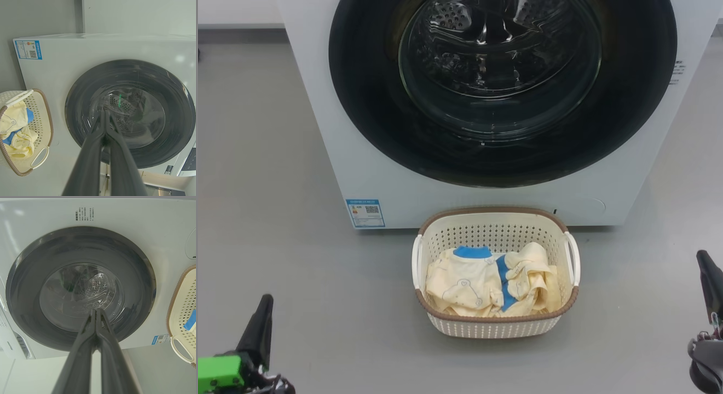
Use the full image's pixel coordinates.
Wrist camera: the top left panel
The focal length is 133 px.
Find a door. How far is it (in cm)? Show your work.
Pixel: (81, 89)
Opposite edges: (71, 88), (191, 133)
Apparent size = sqrt((191 - 71)^2 + (133 - 88)^2) = 128 px
True size ≈ 47.7 cm
Distance from the camera = focal length * true size / apparent size = 133 * 47.7 / 128 = 49.6 cm
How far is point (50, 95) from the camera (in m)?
0.574
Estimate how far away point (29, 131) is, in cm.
55.9
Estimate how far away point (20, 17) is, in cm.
55.0
